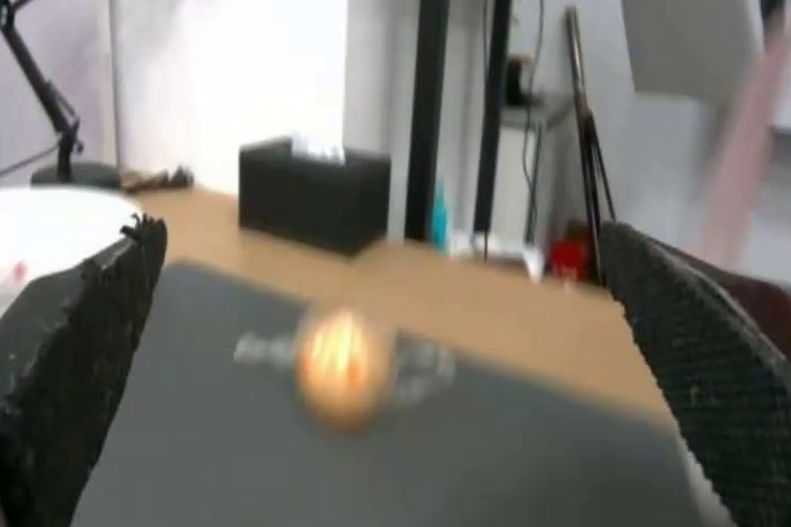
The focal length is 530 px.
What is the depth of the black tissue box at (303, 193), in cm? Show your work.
Real size ~ 22.9 cm
Endpoints: (239, 181), (388, 210)
Apparent size = sqrt((388 - 239)**2 + (210 - 181)**2) = 152 px
Distance from the camera = focal length * real size / apparent size = 530 * 22.9 / 152 = 79.8 cm
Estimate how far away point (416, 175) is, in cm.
94.0
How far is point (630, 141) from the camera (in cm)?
268.5
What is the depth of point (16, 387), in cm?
7.3
